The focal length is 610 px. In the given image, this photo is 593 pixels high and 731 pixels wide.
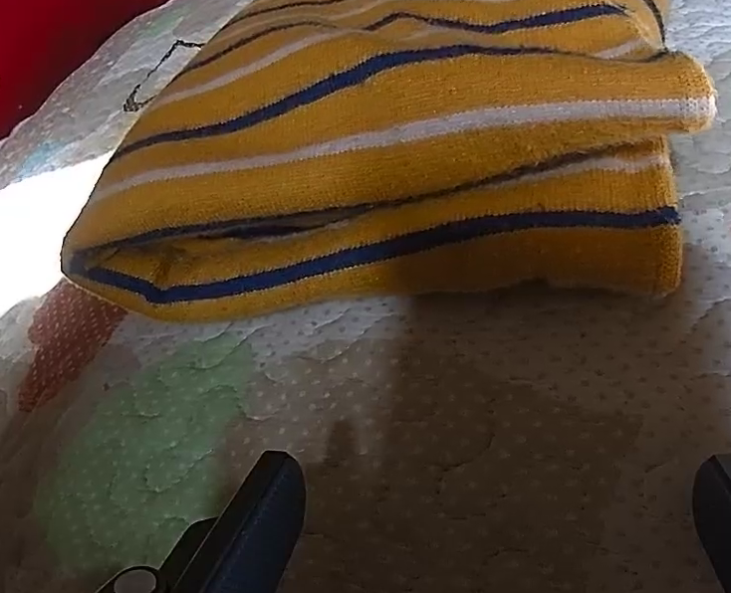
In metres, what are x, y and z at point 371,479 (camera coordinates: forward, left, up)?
(0.147, -0.001, -0.045)

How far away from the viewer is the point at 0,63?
0.579 m

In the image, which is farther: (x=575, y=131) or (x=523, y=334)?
(x=523, y=334)

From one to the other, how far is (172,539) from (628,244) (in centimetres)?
14.4

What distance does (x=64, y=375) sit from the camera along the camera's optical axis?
230 millimetres

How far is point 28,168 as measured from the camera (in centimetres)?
46.9

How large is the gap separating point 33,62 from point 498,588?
29.27 inches

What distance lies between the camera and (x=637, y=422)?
5.08 inches

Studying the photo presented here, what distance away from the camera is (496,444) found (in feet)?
0.462

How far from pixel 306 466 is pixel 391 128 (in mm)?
91

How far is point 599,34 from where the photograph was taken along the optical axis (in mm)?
161

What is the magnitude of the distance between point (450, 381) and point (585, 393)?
0.036 metres

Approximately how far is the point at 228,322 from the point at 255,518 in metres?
0.118

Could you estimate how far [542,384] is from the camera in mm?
147

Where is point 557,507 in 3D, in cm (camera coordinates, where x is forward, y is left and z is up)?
(12.4, -4.1, -4.7)

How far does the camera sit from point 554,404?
5.57 inches

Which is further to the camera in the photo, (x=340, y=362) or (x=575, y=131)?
(x=340, y=362)

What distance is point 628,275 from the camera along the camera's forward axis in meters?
0.140

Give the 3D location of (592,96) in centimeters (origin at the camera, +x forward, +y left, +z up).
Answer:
(13.2, -5.2, 4.8)

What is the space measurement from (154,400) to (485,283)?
0.381 feet

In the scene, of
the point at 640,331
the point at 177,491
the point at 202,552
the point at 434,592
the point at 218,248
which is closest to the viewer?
the point at 202,552

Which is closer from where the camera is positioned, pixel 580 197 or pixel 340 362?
pixel 580 197

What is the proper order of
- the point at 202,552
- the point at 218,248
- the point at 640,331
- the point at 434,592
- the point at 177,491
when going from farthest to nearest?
the point at 218,248
the point at 177,491
the point at 640,331
the point at 434,592
the point at 202,552
